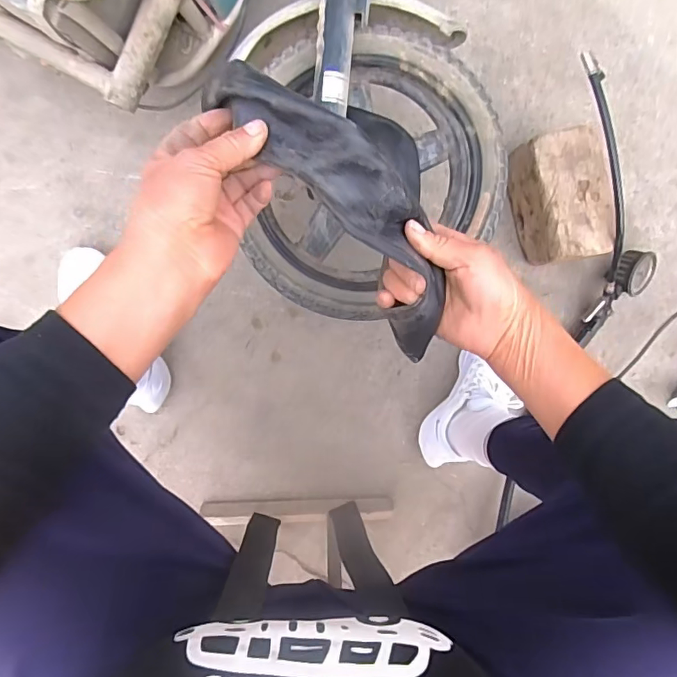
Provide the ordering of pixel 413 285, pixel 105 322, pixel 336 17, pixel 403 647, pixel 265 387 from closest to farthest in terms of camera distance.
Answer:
1. pixel 403 647
2. pixel 105 322
3. pixel 413 285
4. pixel 336 17
5. pixel 265 387

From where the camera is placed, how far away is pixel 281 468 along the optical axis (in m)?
0.794

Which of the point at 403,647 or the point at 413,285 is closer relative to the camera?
the point at 403,647

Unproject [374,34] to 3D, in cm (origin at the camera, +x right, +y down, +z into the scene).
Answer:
(4.0, -33.9, 54.0)

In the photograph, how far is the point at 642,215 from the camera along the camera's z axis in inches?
31.90

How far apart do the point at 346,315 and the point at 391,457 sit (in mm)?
322

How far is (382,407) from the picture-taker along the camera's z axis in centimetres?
80.8

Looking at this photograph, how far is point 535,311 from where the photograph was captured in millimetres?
362

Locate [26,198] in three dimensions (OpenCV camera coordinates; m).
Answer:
(-0.496, -0.222, 0.767)

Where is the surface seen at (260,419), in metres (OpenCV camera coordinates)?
(-0.127, 0.133, 0.792)

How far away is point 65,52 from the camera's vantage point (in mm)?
588

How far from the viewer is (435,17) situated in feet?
1.786

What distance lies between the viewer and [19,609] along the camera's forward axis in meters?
0.312

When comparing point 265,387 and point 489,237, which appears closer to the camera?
point 489,237

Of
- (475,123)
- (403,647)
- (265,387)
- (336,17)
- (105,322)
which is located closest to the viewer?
(403,647)

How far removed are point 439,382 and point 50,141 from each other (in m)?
0.739

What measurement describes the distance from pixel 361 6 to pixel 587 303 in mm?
565

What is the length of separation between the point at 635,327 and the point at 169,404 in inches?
31.04

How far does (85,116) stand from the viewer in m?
0.773

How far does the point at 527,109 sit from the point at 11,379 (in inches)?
32.76

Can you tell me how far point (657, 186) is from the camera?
0.805 meters

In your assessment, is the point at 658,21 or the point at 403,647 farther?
the point at 658,21

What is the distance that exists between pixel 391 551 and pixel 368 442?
0.182 metres
